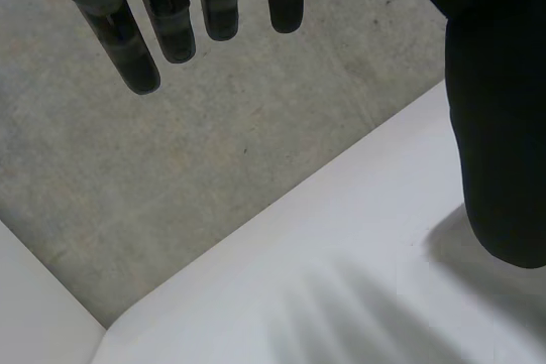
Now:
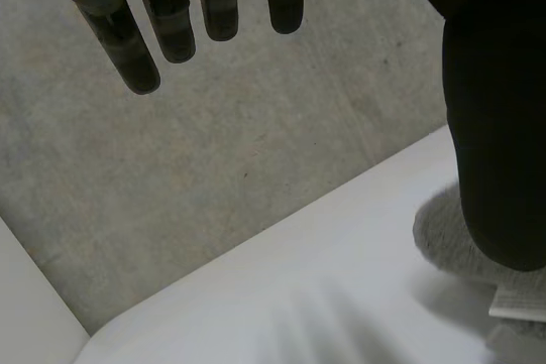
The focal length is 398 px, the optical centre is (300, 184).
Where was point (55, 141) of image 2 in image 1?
[45, 135]
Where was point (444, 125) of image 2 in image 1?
[440, 83]
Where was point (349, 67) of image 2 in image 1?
[339, 30]
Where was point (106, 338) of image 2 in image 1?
[123, 328]
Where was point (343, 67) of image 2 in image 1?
[333, 30]
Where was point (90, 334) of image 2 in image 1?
[106, 327]
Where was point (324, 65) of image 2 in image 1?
[313, 30]
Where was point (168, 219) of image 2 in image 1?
[171, 203]
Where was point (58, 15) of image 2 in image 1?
[31, 1]
